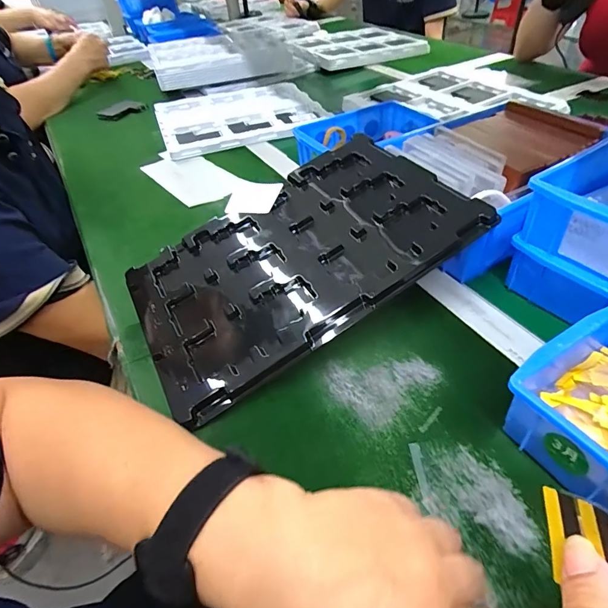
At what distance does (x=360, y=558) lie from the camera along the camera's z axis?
0.553ft

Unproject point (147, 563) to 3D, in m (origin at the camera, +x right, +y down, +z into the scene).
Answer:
(-0.068, 0.114, 0.178)

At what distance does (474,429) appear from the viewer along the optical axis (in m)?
0.304

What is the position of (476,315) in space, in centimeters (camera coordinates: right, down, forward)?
(17.0, 1.1, 38.9)

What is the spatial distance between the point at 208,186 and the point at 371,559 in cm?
65.0

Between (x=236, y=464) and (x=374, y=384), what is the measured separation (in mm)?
168

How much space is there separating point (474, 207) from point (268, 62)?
842 millimetres

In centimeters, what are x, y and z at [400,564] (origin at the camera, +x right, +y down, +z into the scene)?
(4.2, 11.2, 17.1)

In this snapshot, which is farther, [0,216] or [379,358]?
[0,216]

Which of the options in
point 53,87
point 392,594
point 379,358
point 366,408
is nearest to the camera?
point 392,594

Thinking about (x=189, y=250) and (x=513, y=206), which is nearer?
(x=513, y=206)

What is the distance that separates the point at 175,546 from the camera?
6.97 inches

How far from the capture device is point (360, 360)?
358 millimetres

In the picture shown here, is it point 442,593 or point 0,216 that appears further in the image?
point 0,216

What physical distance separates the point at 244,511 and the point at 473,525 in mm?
164

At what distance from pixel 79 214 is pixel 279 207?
339 mm

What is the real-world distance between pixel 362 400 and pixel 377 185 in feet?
0.785

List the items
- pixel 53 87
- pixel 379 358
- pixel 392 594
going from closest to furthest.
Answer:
pixel 392 594 → pixel 379 358 → pixel 53 87

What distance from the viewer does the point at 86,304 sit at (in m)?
0.473

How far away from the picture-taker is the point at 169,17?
1463 mm

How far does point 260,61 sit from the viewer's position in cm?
98.1

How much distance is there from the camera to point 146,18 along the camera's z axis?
150.7cm

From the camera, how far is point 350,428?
312mm
